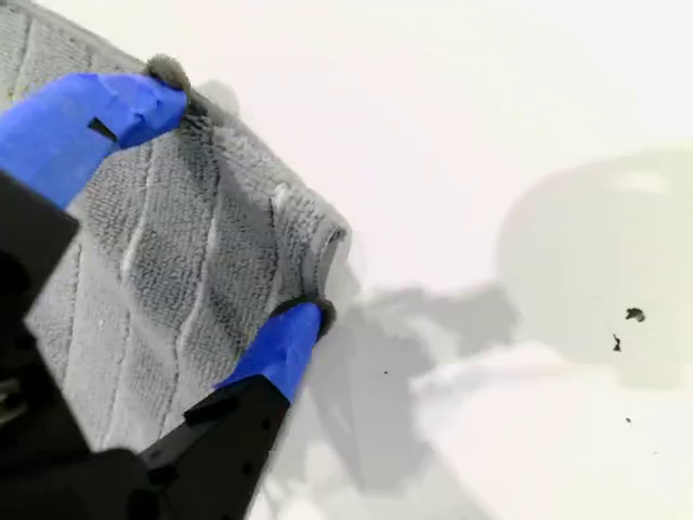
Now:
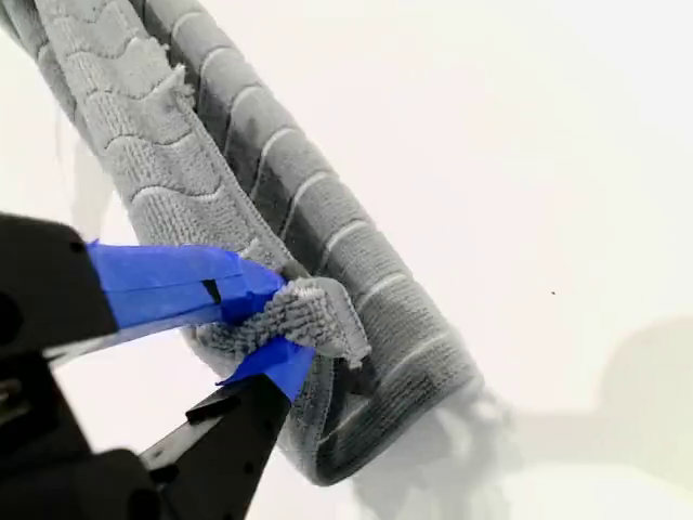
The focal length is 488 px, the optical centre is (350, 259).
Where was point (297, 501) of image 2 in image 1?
out of view
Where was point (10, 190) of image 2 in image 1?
out of view
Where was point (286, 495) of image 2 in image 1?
out of view
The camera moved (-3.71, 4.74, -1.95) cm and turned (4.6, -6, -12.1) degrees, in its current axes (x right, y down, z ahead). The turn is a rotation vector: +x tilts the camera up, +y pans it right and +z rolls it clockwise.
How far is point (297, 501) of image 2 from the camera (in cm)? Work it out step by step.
Same point in image 1: out of view, so can't triangulate
Depth by eye ≈ 20.8 cm
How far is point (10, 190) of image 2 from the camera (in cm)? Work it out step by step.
Same point in image 1: out of view, so can't triangulate
Depth by eye ≈ 32.7 cm
